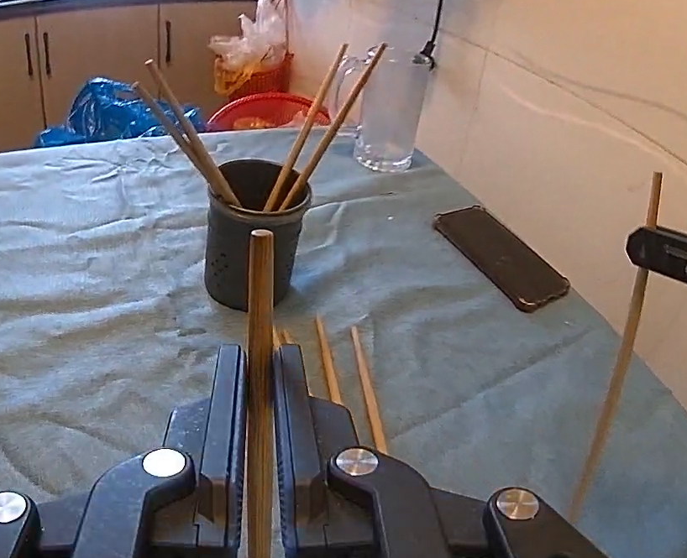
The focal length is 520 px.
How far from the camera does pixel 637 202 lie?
22.23 inches

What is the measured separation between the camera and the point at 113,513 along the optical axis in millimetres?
65

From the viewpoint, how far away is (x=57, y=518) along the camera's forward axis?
66 millimetres

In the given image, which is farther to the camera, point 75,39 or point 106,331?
point 75,39

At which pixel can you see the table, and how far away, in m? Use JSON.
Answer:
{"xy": [30, 306], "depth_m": 0.367}

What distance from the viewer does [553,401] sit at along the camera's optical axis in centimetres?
39.7

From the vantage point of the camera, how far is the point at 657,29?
471 millimetres

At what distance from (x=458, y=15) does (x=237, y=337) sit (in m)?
0.66

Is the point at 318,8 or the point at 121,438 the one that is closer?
the point at 121,438

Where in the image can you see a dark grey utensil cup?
(238,247)

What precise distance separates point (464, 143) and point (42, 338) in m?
0.70

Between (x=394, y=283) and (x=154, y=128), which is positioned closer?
(x=394, y=283)

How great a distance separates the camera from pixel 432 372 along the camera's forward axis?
0.40m

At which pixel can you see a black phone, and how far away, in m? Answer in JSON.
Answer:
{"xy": [505, 256], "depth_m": 0.539}

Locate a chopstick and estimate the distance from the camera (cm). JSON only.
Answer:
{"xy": [259, 306], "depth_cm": 11.3}

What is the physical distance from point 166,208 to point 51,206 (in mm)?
127

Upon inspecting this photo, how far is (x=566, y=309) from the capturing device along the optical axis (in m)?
0.50

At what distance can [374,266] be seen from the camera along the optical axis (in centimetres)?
49.9

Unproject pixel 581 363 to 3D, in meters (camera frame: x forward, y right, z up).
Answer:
(0.436, 0.220, -0.081)

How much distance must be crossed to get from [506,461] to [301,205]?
242mm

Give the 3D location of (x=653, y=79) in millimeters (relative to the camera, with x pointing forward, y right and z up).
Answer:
(498, 378, 219)
